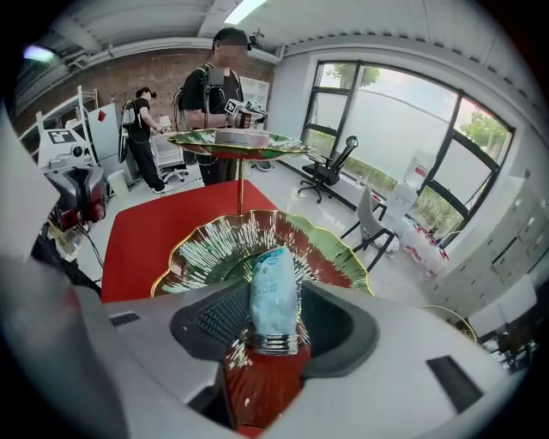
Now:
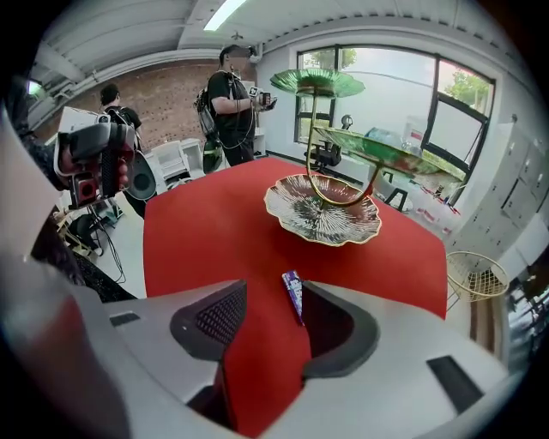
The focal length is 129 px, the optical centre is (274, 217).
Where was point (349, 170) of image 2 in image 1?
[345, 191]
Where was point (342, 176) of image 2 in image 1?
[337, 196]
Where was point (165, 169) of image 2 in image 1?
[162, 158]
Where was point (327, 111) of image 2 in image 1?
[335, 127]
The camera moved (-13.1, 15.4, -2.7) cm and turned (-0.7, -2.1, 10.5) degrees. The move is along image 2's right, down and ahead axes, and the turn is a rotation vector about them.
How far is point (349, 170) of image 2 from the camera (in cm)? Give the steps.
In image 1: (345, 191)
Lens distortion: too large to triangulate
Depth ≈ 213.9 cm
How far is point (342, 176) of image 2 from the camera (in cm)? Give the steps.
In image 1: (337, 196)
Lens distortion: too large to triangulate
Depth ≈ 228.5 cm
